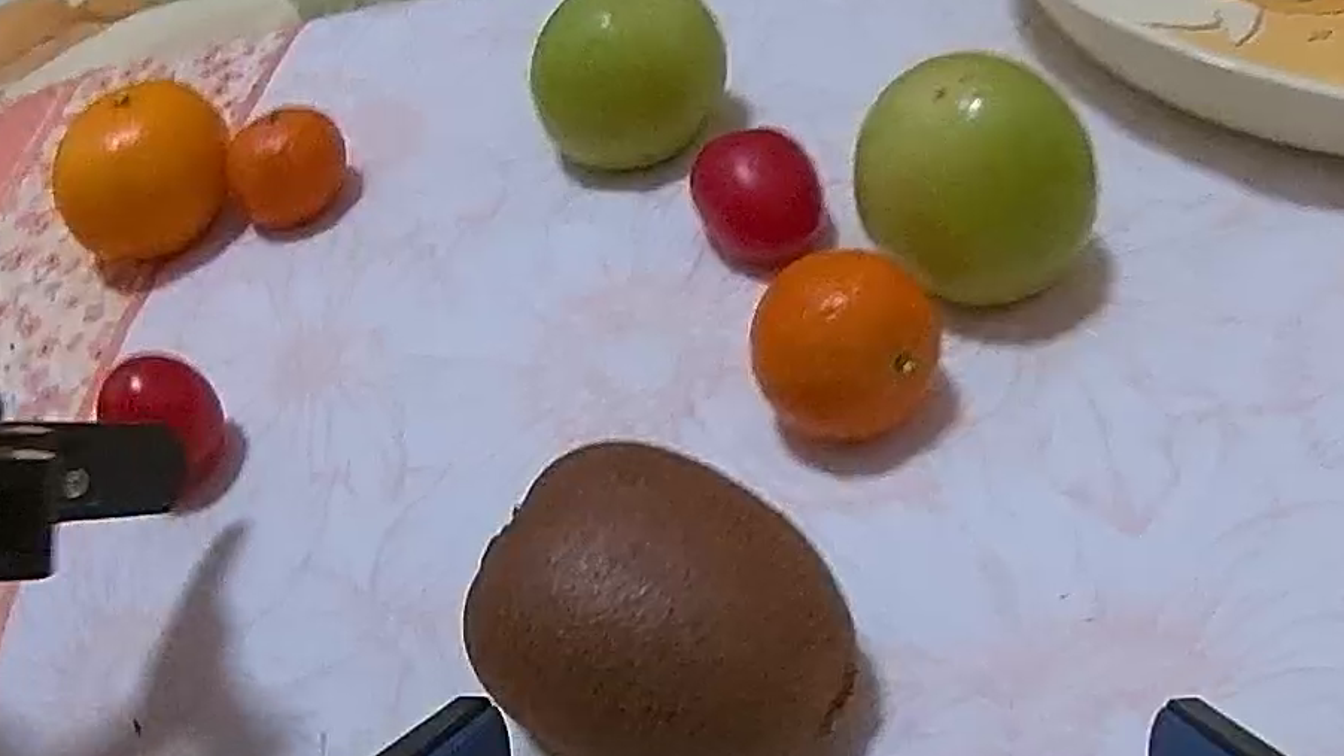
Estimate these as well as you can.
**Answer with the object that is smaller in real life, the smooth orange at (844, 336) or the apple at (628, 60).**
the smooth orange

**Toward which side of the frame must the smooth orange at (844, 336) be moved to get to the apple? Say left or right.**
left

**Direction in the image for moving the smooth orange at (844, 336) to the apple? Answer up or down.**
up

